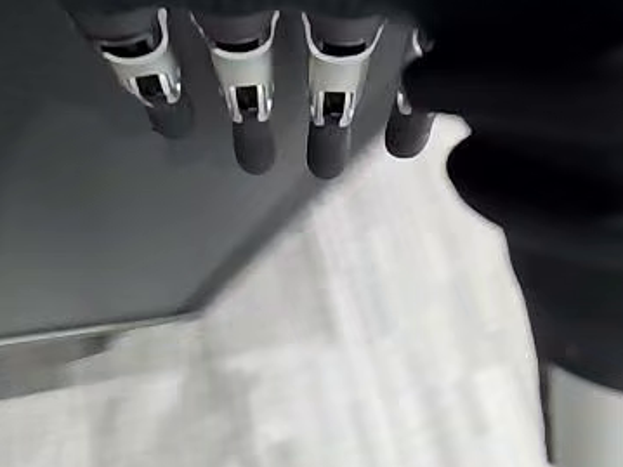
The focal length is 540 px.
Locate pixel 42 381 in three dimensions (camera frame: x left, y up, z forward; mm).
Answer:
(313, -172, 624)

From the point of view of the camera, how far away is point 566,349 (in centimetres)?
7.7

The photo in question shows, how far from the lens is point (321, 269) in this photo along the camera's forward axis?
33.56 inches

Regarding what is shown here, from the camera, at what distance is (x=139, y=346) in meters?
0.686

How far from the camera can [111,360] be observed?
666mm

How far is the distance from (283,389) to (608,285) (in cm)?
72.3

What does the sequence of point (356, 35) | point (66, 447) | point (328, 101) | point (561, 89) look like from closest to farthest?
point (561, 89), point (356, 35), point (328, 101), point (66, 447)

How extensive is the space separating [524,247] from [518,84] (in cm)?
2.4

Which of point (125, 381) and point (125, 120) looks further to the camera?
point (125, 381)

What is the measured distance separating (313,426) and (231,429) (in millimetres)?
120

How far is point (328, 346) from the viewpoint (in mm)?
811

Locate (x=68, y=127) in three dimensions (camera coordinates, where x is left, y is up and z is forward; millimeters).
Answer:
(82, 35, 180)

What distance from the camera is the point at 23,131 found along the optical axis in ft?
0.591

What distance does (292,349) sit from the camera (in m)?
0.781

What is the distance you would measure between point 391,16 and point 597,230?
4.0cm

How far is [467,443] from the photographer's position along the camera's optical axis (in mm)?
864

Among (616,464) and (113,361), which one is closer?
(616,464)

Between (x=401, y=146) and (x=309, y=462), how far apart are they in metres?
0.658

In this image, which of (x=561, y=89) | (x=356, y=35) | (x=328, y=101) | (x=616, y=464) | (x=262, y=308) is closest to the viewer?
(x=561, y=89)

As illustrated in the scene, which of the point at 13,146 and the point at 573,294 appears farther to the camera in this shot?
the point at 13,146

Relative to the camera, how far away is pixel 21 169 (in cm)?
19.0

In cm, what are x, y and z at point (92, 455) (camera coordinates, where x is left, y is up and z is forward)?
(25.2, -25.6, 61.9)

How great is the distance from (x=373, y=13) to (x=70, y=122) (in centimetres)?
13.4
